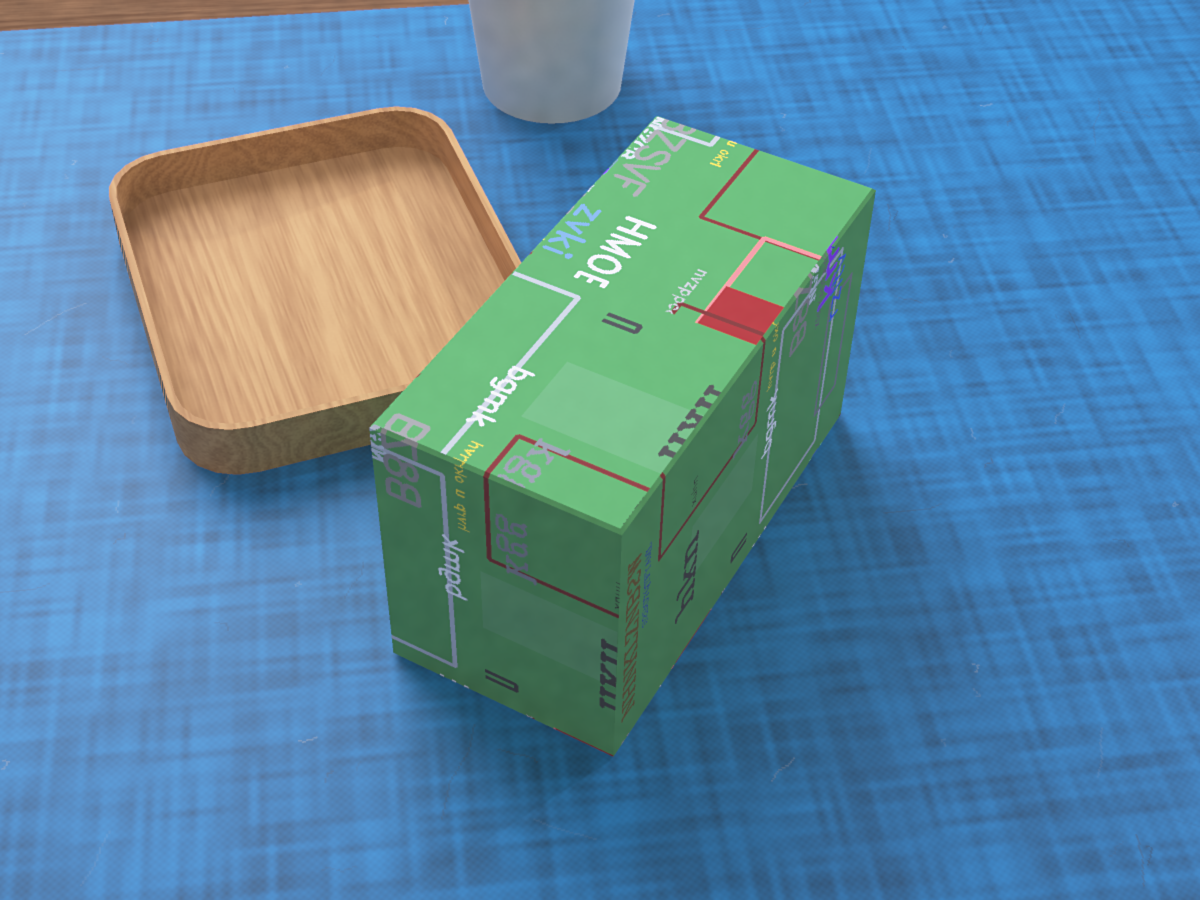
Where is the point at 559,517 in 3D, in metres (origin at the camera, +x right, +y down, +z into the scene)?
(-0.008, 0.014, 0.362)

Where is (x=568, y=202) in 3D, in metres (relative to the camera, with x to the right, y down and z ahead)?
(-0.010, -0.076, 0.553)

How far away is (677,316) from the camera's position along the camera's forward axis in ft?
1.311

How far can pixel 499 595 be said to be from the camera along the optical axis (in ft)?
1.281

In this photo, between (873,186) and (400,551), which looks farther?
(873,186)

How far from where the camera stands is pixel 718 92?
59.5 centimetres

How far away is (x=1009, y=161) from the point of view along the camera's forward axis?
57.1 cm

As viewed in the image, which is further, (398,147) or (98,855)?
(398,147)

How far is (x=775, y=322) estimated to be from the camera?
0.399 meters

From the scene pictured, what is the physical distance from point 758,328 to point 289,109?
24.6 cm

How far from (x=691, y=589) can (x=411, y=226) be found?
6.89 inches

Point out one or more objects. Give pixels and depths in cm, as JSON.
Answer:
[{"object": "tray", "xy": [303, 277], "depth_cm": 52.1}]

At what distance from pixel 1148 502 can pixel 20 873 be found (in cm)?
29.0

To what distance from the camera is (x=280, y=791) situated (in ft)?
1.321

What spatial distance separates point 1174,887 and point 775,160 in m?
0.191

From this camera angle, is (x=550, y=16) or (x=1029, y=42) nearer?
(x=550, y=16)

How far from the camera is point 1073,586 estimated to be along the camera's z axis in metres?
0.448

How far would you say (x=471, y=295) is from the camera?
1.696ft
